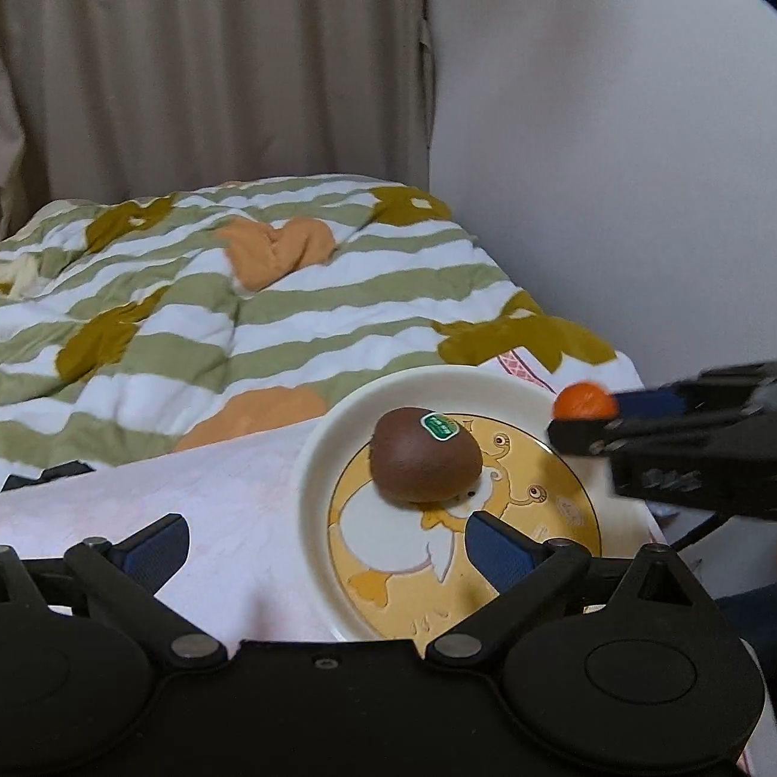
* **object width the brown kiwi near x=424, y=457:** 62 millimeters
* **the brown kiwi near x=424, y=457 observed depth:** 222 millimeters
